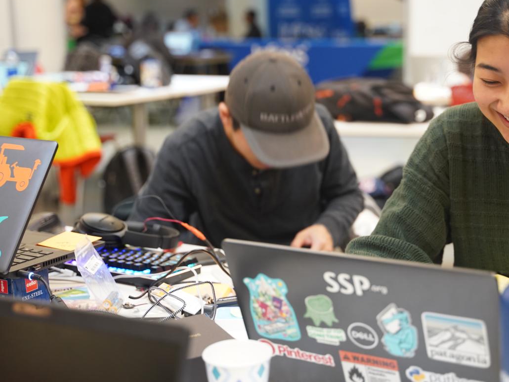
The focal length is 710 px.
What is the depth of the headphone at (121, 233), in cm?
163.9
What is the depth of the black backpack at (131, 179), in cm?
357.2
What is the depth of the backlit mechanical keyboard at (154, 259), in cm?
151.6
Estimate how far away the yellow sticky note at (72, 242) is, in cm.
139.4
